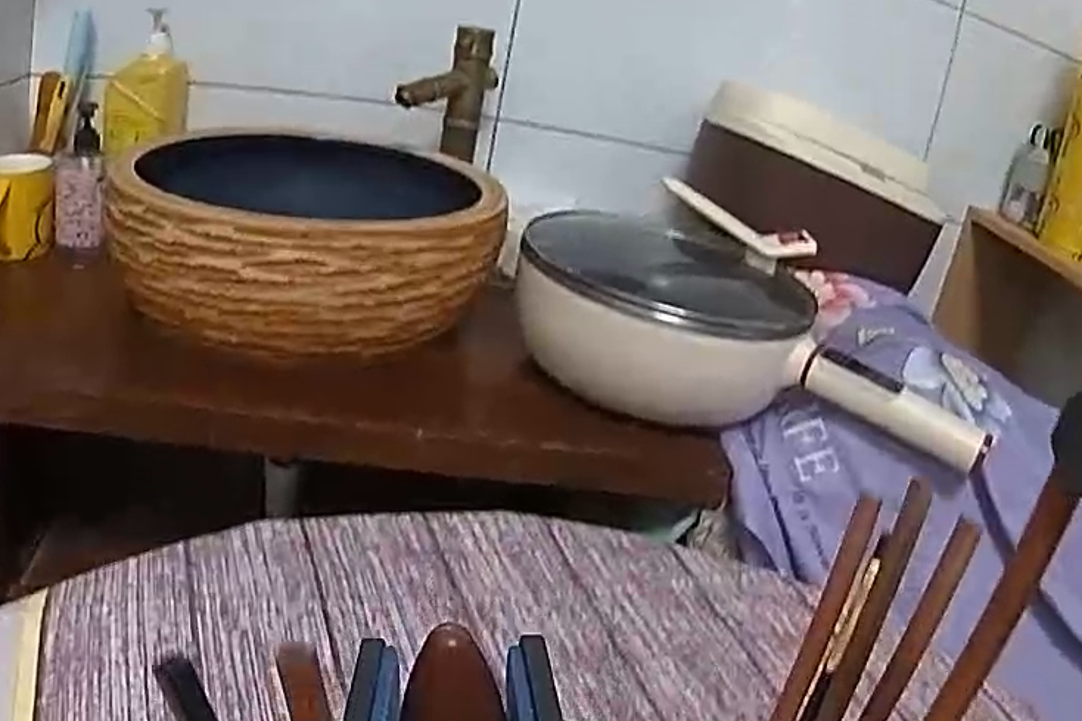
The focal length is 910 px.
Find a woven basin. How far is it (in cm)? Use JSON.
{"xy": [304, 242], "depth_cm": 67.6}
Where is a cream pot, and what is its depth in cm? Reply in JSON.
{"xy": [659, 323], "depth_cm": 70.7}
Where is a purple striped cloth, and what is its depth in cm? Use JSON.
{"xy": [606, 603], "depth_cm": 55.9}
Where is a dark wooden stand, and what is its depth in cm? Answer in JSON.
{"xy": [241, 398], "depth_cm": 72.0}
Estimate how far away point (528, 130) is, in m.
1.062
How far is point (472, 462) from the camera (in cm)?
73.0
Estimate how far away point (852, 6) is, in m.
0.993
